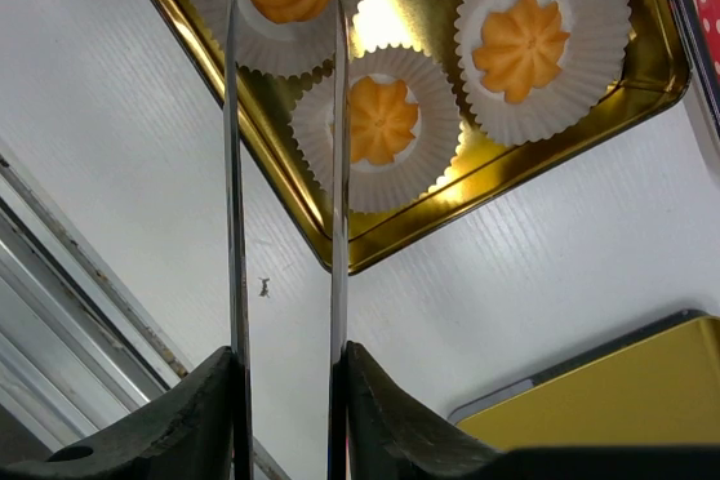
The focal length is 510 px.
**If the gripper moved sideways into the orange cookie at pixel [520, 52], which side of the gripper, left or right, would lead into the contact, as the camera sees it?**
Right.

**Which way should the orange cookie slide to get farther from the centre of the photo, right or left?**
Right.

